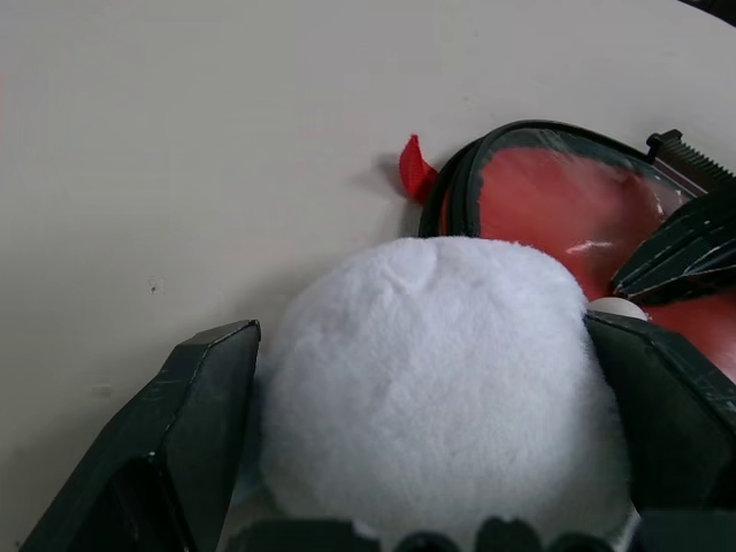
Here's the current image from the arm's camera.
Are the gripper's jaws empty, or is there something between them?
There is a fluffy white object between the jaws.
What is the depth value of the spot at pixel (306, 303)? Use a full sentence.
From the look of it, the spot at pixel (306, 303) is 93 millimeters from the camera.
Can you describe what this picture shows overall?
A close-up view shows a fluffy white rounded object between two dark gripper jaws. Behind it on the right is a red item with black edging, a glossy clear surface and a small red tab. They are set against a plain, pale surface with a few small marks.
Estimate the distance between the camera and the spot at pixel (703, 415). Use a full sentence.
The estimated depth of the spot at pixel (703, 415) from the camera is 63 millimeters.
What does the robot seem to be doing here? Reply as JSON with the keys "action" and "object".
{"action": "grasping", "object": "fluffy white rounded item"}
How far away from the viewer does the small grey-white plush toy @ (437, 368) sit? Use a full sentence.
The small grey-white plush toy @ (437, 368) has a depth from the camera of 76 millimeters.
